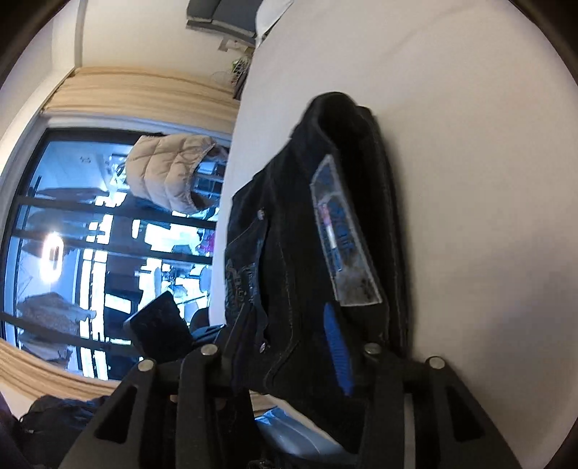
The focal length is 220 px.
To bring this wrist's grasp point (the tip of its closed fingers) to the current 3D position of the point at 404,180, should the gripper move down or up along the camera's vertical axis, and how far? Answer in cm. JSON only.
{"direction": "up", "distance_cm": 8.2}

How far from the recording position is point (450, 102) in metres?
0.094

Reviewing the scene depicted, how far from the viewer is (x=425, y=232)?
11.6 cm

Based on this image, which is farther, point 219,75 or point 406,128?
point 219,75

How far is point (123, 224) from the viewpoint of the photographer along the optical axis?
7.014 feet

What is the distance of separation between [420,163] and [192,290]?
2.949m

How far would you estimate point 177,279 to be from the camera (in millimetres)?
2598

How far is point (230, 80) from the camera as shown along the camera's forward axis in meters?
1.602

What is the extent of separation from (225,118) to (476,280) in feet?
6.371

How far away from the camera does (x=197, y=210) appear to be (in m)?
1.353

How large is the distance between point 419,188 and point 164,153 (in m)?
1.430

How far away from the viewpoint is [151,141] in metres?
1.084

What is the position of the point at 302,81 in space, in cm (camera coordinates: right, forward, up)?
(2.5, 30.2, 28.4)

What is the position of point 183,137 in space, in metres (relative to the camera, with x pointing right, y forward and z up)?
(-0.644, 1.139, 0.680)

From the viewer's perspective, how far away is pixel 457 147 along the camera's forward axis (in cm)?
9.5

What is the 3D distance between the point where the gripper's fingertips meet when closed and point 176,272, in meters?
2.876

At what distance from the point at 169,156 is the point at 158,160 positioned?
0.246 feet

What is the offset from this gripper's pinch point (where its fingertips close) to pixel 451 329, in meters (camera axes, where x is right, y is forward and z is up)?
(0.088, -0.039, -0.008)

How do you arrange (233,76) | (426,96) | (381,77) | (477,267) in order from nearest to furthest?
(477,267)
(426,96)
(381,77)
(233,76)

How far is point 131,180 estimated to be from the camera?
112.1 centimetres

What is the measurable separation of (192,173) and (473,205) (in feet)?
4.470

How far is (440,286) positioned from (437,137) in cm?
9.4

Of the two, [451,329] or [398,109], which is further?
[398,109]

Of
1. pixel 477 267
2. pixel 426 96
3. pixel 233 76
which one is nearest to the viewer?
pixel 477 267

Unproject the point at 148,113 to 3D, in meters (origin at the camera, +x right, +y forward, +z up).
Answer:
(-1.109, 1.258, 1.064)

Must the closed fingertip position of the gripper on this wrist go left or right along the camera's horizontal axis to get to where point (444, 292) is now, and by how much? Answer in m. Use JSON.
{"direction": "right", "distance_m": 0.086}
